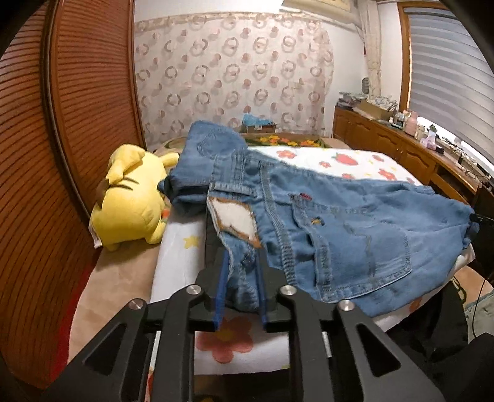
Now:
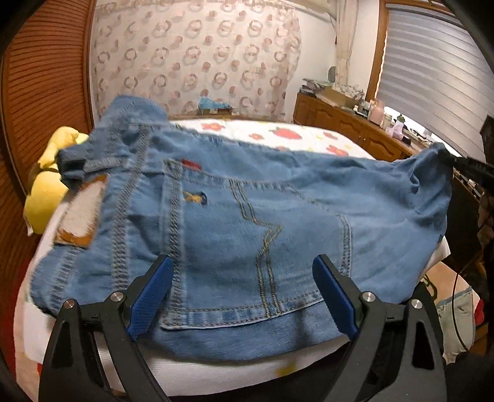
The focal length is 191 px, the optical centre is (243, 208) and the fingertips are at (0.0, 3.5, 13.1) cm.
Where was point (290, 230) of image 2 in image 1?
[376, 238]
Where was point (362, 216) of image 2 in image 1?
[413, 230]
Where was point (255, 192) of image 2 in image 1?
[347, 215]
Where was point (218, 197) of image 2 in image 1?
[329, 220]
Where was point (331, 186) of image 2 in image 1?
[389, 207]
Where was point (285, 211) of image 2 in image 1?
[369, 228]
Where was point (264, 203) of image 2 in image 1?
[355, 223]
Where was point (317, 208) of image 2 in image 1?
[386, 225]
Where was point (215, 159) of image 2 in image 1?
[314, 190]
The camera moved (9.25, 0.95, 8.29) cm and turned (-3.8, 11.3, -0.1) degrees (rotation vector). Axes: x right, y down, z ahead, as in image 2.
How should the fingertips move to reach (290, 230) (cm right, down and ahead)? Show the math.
In image 1: (376, 238)
Lens distortion: too large to triangulate
Depth ~ 17.0 cm
Right of the camera ~ 4.4 cm
Down from the camera ~ 2.0 cm
Offset = (right, down, depth) - fingertips = (4.4, 2.0, 17.0) - (0.0, 3.5, 13.1) = (4.4, -1.5, 3.9) cm
If I closed now, would that point be between the fingertips? no
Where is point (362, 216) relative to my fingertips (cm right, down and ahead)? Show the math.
In image 1: (413, 230)
Lens distortion: too large to triangulate
Depth ~ 20.1 cm
Right of the camera ~ 14.7 cm
Down from the camera ~ 1.0 cm
Offset = (right, down, depth) - fingertips = (14.7, 1.0, 20.1) - (0.0, 3.5, 13.1) = (14.7, -2.5, 7.0) cm
If I closed now, would that point be between the fingertips? no
